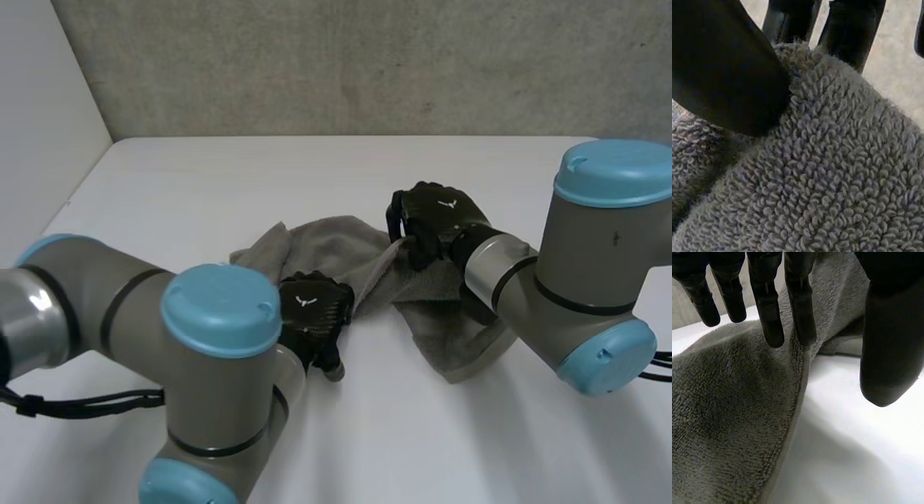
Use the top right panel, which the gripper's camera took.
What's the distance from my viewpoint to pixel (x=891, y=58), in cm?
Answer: Approximately 69.5 centimeters.
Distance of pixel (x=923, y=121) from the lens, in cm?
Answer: Pixel (x=923, y=121) sits about 67.6 centimeters away.
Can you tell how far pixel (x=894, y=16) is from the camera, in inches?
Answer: That's 26.9 inches.
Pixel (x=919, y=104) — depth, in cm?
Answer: It's about 67.6 centimeters away.
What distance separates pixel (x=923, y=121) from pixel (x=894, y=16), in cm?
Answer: Looks like 17.6 centimeters.
